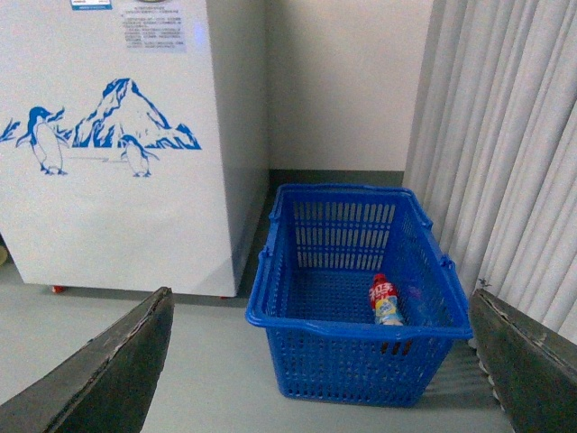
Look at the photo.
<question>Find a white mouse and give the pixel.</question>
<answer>No white mouse in view, so I can't say.</answer>
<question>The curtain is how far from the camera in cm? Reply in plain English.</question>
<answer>From where the picture was taken, the curtain is about 63.2 cm away.</answer>
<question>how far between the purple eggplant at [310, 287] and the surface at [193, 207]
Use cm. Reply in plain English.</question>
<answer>This image doesn't seem to have a purple eggplant in it.</answer>
